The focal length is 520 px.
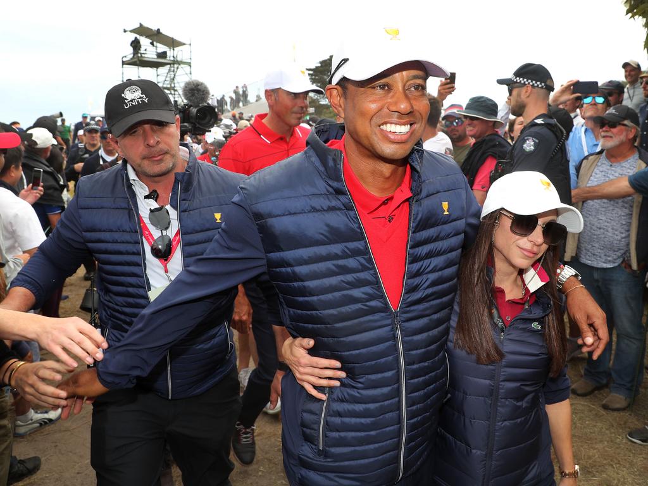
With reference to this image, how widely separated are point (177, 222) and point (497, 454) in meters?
1.87

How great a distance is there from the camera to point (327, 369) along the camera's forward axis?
186 cm

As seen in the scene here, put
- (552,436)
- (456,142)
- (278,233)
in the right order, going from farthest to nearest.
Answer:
(456,142)
(552,436)
(278,233)

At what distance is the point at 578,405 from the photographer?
504 cm

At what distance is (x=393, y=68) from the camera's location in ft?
6.05

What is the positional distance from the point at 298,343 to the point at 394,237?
54cm

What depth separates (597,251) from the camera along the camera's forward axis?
16.0ft

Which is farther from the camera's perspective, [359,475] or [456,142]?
[456,142]

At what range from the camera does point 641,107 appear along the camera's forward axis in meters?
7.52

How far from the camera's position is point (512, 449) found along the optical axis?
2.17 m

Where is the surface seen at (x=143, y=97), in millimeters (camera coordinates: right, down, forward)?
(-940, -756, 2721)

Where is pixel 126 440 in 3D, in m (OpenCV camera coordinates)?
(-0.97, 0.97, 2.56)

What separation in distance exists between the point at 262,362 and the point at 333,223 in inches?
93.3

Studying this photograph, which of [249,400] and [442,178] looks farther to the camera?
[249,400]

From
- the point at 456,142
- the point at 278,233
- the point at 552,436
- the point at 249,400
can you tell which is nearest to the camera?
the point at 278,233

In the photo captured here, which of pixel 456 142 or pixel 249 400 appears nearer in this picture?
pixel 249 400

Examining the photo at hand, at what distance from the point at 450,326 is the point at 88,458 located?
3530 mm

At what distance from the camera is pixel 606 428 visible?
4629 mm

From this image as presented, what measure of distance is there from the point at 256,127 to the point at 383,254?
3.06 meters

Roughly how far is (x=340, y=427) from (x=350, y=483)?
22cm

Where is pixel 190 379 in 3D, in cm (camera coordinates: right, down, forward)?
(-69, 71, 271)

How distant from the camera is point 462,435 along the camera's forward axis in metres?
2.19

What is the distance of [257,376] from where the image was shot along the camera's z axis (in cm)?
398
